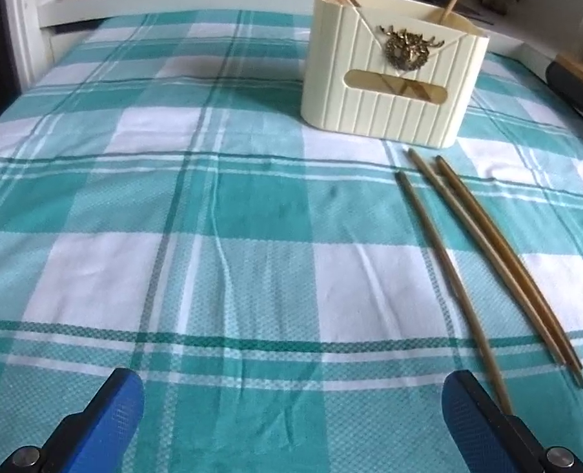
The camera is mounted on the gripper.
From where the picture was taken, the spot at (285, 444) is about 16.6 cm away.
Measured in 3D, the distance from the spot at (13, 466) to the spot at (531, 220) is 38.1 cm.
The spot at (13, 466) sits 5.9 cm from the camera.
